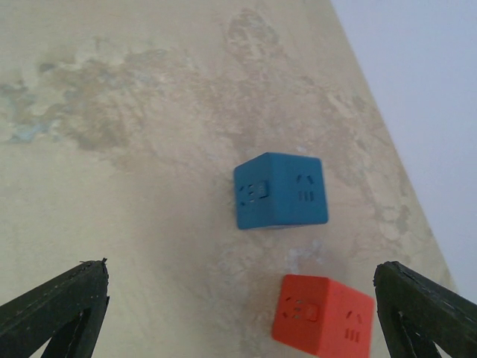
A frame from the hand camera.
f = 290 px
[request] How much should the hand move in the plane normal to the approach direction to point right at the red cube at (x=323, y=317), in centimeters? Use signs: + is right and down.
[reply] [6.4, 12.4]
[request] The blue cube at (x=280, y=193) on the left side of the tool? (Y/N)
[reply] N
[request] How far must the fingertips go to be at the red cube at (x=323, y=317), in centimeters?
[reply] 16.2
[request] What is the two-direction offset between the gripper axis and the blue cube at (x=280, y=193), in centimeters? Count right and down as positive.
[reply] [3.0, 4.0]
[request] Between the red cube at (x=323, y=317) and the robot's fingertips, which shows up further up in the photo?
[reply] the robot's fingertips
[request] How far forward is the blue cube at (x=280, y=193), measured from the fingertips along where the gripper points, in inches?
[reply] 5.1
